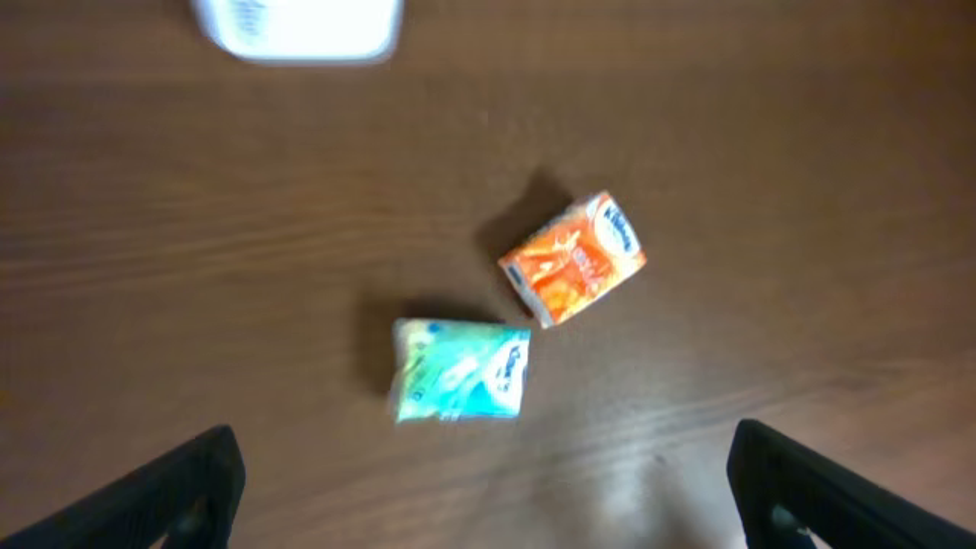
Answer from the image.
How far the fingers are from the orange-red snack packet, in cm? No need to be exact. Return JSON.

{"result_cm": 20}

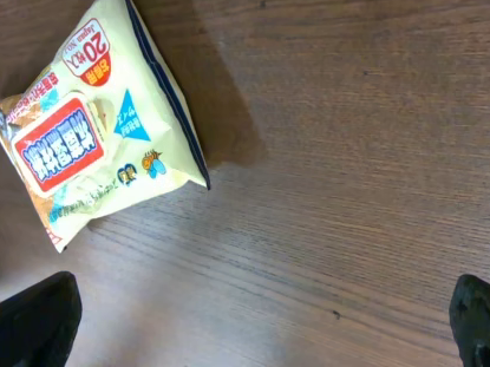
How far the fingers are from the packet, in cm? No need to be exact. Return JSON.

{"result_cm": 19}

